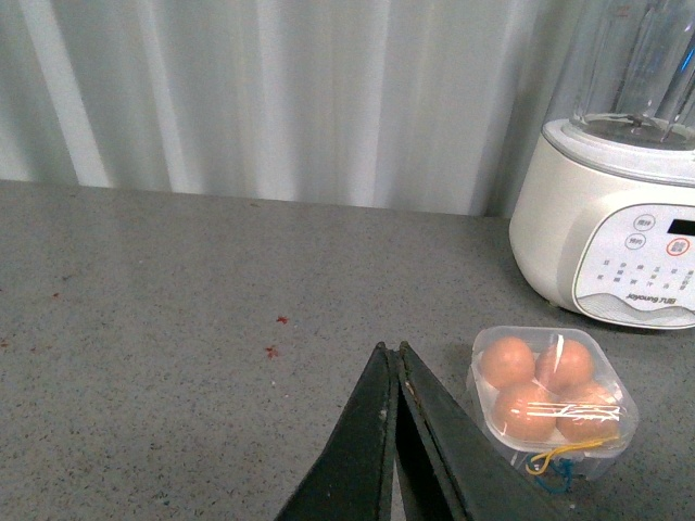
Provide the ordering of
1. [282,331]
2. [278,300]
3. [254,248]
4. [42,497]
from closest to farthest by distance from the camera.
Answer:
[42,497], [282,331], [278,300], [254,248]

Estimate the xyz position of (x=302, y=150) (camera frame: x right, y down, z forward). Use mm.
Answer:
(-68, -179, 664)

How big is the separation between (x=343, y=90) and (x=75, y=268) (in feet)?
1.375

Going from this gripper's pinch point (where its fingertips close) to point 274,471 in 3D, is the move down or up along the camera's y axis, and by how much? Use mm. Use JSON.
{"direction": "down", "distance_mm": 121}

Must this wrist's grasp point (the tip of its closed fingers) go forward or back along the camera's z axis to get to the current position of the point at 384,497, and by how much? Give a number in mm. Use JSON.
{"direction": "back", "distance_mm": 44}

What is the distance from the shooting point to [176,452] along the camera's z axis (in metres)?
0.310

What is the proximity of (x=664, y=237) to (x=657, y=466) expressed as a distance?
7.52 inches

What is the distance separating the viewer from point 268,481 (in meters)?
0.295

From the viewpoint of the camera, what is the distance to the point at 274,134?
65.0 cm

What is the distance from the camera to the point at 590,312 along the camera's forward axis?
1.431 feet

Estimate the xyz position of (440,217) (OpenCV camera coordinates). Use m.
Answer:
(0.152, -0.081, 0.706)

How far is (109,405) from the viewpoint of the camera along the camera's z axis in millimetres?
342

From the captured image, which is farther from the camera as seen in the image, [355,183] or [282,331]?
[355,183]

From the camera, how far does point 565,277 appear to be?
0.432 m

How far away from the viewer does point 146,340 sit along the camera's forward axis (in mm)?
410

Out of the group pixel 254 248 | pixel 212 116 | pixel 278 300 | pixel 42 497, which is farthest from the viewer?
pixel 212 116

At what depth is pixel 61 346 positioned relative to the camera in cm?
39.5

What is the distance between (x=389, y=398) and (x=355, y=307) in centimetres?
39.6

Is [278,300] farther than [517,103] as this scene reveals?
No

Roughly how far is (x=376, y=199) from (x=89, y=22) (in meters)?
0.470

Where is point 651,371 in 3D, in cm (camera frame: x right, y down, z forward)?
(29.2, 10.1, 41.2)

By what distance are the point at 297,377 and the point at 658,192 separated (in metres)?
0.348

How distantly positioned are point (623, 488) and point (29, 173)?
35.80 inches

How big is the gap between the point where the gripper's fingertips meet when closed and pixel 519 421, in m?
0.235

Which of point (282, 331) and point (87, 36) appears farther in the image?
point (87, 36)

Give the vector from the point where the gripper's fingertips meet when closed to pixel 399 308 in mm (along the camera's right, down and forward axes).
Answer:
(48, 24, 374)

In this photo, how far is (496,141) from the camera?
0.628m
